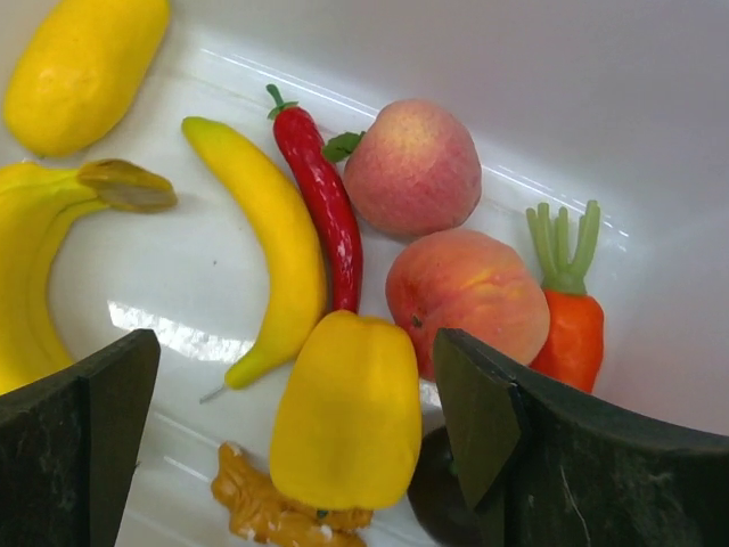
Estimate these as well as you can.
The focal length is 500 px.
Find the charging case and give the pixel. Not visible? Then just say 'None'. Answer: None
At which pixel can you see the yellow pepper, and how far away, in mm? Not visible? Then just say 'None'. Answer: (351, 410), 212 mm
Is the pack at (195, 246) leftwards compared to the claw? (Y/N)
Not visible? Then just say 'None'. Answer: None
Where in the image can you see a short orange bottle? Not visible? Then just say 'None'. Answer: None
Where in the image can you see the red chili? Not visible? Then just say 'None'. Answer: (322, 194)
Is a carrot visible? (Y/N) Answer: Y.
